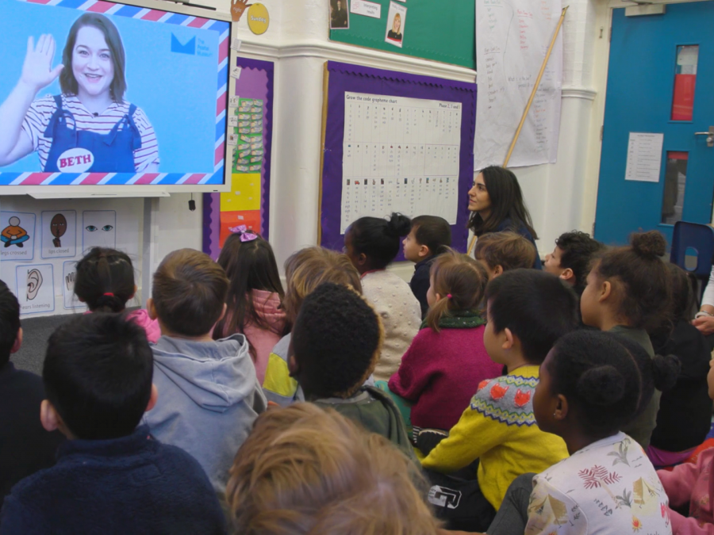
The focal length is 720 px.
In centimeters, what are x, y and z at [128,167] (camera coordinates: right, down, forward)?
(-113, -49, 346)

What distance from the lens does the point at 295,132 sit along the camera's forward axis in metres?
4.12

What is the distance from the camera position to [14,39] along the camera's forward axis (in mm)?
3008

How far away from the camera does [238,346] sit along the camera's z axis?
1.45m

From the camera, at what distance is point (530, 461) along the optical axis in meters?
1.49

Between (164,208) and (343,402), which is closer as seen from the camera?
(343,402)

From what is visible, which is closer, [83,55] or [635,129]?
[83,55]

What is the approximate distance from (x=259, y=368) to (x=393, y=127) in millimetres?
3003

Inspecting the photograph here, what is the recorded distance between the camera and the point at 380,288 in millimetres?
2316

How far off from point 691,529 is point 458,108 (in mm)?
4086

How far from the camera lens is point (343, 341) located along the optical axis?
125 cm

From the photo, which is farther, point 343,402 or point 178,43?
point 178,43

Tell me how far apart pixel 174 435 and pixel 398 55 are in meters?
3.79

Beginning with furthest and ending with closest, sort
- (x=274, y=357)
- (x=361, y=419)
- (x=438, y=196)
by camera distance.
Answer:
(x=438, y=196) → (x=274, y=357) → (x=361, y=419)

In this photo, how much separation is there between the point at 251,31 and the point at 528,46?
2.42 meters

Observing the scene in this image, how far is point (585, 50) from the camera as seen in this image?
18.9ft

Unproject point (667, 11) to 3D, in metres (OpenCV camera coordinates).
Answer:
(2.29, -1.90, 5.45)

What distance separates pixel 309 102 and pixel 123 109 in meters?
1.12

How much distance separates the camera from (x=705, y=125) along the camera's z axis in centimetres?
534

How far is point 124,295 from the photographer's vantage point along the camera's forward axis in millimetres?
1931

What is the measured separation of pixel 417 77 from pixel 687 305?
2.94 m

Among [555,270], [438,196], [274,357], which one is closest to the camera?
[274,357]

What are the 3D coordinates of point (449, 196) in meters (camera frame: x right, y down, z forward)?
(0.66, -0.51, 5.16)
